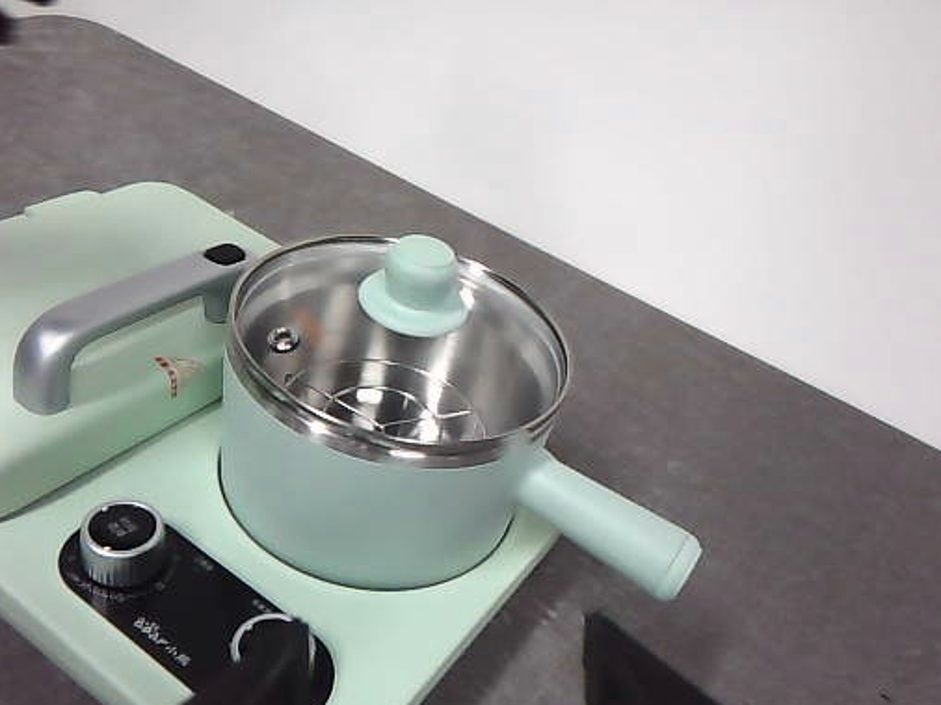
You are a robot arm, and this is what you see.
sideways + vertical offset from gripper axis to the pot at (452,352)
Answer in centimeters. The in-plane displacement from the gripper axis to the pot at (452,352) amounts to 0.4 cm to the right and 3.5 cm down.
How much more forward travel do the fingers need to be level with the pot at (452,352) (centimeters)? About 29.4 cm along the axis.
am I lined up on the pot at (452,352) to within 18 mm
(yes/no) No
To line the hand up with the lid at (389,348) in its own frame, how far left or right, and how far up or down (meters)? Go 0.027 m to the left and 0.030 m down.
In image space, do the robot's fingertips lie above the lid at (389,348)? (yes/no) No.
